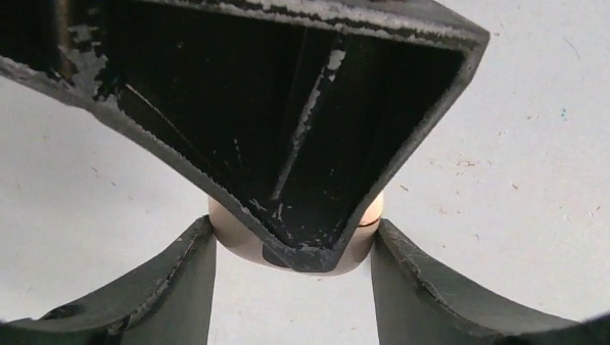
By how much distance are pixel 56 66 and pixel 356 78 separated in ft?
0.165

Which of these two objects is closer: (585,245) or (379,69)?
(379,69)

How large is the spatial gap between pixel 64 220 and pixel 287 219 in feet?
0.836

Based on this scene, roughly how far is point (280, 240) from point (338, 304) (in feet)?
0.597

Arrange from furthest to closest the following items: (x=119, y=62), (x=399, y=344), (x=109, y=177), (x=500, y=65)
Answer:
(x=109, y=177) → (x=500, y=65) → (x=399, y=344) → (x=119, y=62)

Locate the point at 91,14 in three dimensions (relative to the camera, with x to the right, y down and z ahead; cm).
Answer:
(-3.1, -2.3, 6.3)

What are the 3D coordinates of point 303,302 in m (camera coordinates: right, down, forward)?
(-0.001, 0.083, 0.278)

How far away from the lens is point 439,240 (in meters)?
0.262

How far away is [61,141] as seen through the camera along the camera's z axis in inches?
11.65

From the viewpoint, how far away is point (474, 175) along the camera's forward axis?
256 millimetres

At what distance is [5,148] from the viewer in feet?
0.995

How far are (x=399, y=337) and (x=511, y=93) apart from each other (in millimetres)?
186

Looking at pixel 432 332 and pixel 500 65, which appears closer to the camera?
pixel 432 332

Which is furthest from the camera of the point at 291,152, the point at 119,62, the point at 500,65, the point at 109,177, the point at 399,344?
the point at 109,177

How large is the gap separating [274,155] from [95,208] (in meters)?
0.245

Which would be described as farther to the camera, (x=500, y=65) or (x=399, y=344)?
(x=500, y=65)

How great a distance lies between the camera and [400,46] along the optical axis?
79mm

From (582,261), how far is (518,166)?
0.216 feet

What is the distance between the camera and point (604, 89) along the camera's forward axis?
24.1cm

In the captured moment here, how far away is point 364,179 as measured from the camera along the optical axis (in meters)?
0.099

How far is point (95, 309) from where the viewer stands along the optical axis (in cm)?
7.7

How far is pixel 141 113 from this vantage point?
7.7 centimetres

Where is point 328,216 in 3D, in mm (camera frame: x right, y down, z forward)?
(6, 11, 106)
